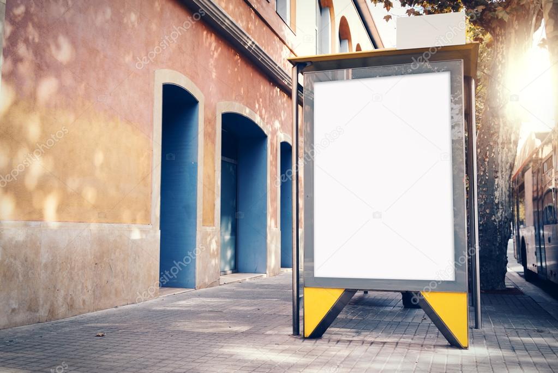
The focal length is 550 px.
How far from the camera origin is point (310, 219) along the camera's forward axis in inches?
237

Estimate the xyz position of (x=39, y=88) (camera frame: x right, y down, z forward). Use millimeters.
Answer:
(-2922, -1195, 6703)

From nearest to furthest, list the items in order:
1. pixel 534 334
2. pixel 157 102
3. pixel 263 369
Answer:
pixel 263 369 < pixel 534 334 < pixel 157 102

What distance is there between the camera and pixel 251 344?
5.70 metres

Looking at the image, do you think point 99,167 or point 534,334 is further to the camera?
point 99,167

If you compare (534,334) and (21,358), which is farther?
(534,334)

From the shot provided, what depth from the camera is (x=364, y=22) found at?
2683 centimetres

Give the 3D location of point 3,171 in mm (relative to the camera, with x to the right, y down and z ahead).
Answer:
(-3112, -166, 6207)

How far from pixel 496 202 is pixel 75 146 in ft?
25.4

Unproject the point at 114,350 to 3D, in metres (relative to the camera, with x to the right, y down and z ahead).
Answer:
(-1.60, 1.59, 5.36)

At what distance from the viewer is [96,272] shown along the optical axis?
24.9ft

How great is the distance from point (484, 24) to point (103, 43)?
742 cm

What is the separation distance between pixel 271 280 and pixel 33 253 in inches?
286

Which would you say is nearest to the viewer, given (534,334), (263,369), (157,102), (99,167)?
(263,369)

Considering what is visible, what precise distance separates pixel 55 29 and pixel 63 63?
43cm

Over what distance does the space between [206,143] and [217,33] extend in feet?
8.26

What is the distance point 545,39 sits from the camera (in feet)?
38.7

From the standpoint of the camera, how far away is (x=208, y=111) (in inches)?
440

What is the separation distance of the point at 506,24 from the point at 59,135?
28.3ft

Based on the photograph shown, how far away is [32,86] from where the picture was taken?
6.61 metres

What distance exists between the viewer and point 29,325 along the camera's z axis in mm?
6461

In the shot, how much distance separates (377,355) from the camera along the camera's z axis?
204 inches
